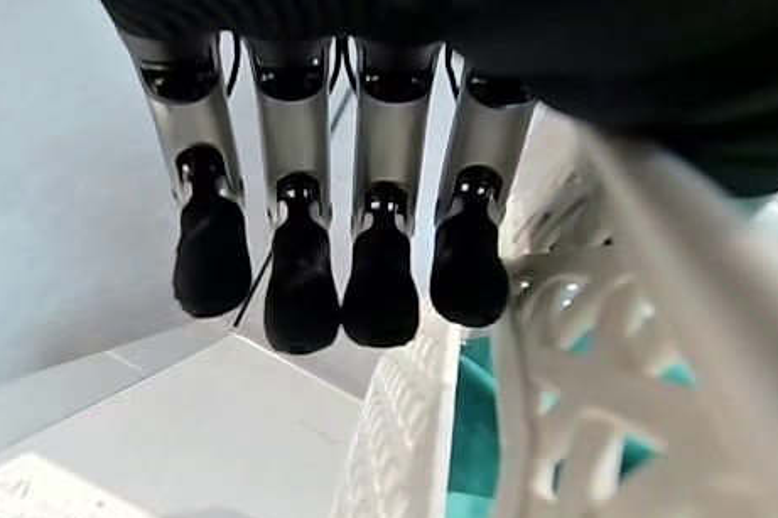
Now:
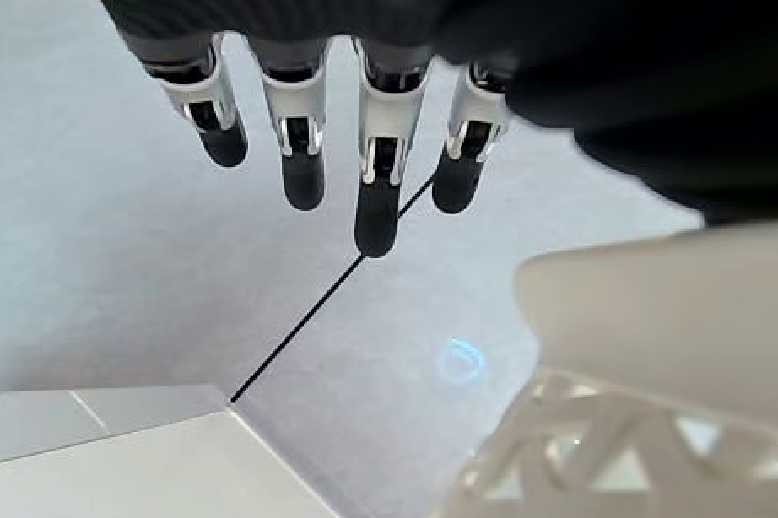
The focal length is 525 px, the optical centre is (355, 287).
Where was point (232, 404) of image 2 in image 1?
[235, 328]
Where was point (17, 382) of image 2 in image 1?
[48, 355]
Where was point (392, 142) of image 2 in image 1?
moved
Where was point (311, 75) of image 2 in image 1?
on the gripper
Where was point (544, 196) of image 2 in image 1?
hidden
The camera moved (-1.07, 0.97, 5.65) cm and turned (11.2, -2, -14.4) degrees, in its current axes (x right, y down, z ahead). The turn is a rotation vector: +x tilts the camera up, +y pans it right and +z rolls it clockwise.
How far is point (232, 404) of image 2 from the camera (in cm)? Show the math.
Same point in image 1: (235, 328)
Lens distortion: small
With the camera's turn undone = (235, 328) rotated by (-11.2, 2, 14.4) degrees = (231, 402)
Parallax in y = 402 - 404 = -2 px, too small to triangulate
Depth ≈ 44.8 cm
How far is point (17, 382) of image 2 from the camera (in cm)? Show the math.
Same point in image 1: (48, 355)
Lens distortion: small
With the camera's turn undone = (48, 355) rotated by (-11.2, 2, 14.4) degrees = (43, 381)
Parallax in x = 43 - 17 = 26 px
Pixels from centre = 43 - 355 = -312 px
Depth = (focal length · move right - pixels from centre · move ahead) / parallax = (525 · (-1.07) - (-312) · 5.65) / 26 = (-561.75 - (-1762.8)) / 26 = 1201.05 / 26 = 46.2 cm
